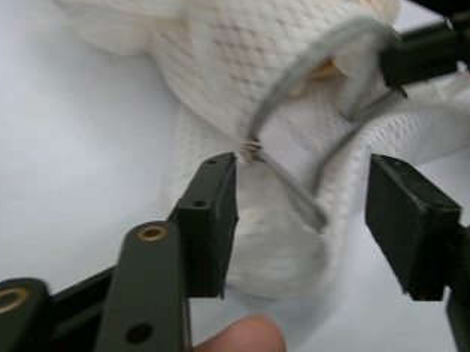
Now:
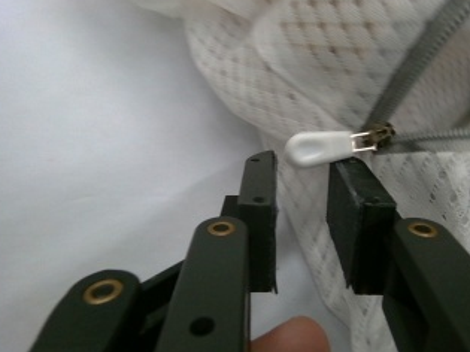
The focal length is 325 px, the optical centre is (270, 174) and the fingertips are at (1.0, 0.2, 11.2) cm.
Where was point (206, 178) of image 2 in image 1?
[154, 187]
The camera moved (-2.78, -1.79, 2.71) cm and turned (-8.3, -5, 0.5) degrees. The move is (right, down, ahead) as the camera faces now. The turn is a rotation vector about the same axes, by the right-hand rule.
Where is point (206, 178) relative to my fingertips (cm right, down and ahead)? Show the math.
In image 1: (154, 187)
Lens distortion: small
Without the rotation = (154, 187) rotated by (8.3, 5, -0.5) degrees = (185, 141)
Shift in y = 141 − 178 = -37 px
Pixels from centre = 141 − 174 = -33 px
Depth = (focal length × move down − pixels from centre × move ahead) / shift = (325 × (-1.79) − (-33) × 2.71) / (-37) = (-581.75 − (-89.43)) / (-37) = -492.32 / (-37) = 13.3 cm
Right of the camera = (x − centre x) × depth / focal length = (206 − 270) × 13.3 / 325 = -2.6 cm
Down from the camera = (y − centre y) × depth / focal length = (178 − 174) × 13.3 / 325 = 0.2 cm
Offset = (right, down, depth) − fingertips = (-2.6, 0.2, 13.3) − (1.0, 0.2, 11.2) = (-3.6, 0.0, 2.1) cm
Between the fingers? no
